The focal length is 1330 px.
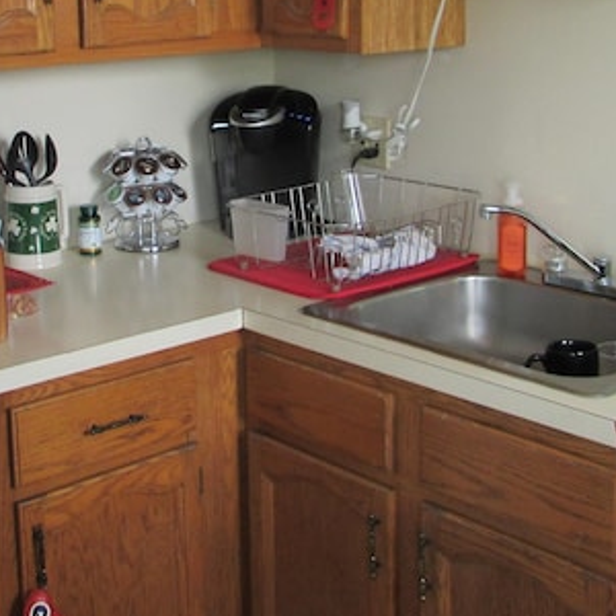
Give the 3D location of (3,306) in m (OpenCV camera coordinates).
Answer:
(-0.49, 0.00, 2.13)

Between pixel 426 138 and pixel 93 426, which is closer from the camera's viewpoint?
pixel 93 426

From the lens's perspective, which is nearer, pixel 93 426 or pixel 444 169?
pixel 93 426

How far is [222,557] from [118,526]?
26cm

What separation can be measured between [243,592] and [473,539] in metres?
0.60

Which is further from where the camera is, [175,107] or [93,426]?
[175,107]

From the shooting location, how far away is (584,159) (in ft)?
7.91

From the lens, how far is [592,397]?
1867mm

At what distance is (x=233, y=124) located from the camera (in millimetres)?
2733

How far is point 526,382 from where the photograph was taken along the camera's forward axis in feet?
6.34

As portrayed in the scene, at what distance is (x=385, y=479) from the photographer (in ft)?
7.15

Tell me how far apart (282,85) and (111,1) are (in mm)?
643

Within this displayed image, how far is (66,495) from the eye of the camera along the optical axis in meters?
2.17

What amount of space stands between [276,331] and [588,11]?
2.59 feet

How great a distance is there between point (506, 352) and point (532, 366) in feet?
0.82

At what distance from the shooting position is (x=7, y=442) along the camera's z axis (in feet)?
6.83

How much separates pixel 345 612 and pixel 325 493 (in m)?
0.20

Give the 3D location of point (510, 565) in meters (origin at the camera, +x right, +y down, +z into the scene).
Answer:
(0.29, 0.37, 2.01)

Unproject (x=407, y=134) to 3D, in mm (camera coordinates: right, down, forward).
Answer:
(203, -354, 2704)

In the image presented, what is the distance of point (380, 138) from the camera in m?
2.76

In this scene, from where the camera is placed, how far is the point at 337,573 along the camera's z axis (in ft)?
7.58
